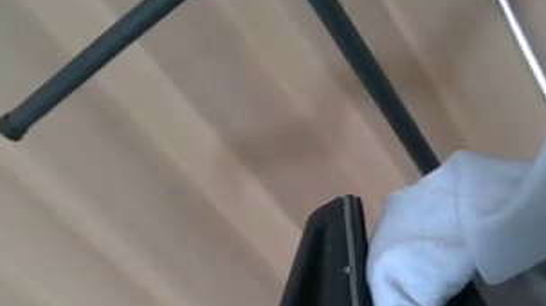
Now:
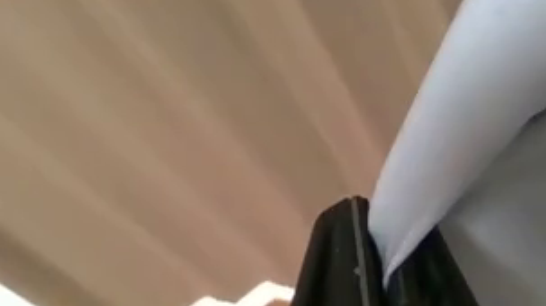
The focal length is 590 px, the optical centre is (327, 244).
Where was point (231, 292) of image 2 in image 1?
out of view
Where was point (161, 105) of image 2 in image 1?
out of view
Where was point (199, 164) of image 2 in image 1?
out of view
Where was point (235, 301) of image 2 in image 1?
out of view
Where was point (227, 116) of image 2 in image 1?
out of view
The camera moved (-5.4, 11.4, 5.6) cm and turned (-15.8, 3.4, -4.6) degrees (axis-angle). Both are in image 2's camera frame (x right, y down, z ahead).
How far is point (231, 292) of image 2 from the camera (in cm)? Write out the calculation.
Match in image 1: out of view, so can't triangulate
Depth by eye ≈ 133.7 cm
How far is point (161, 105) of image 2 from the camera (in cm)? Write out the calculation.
Match in image 1: out of view, so can't triangulate
Depth by eye ≈ 90.9 cm
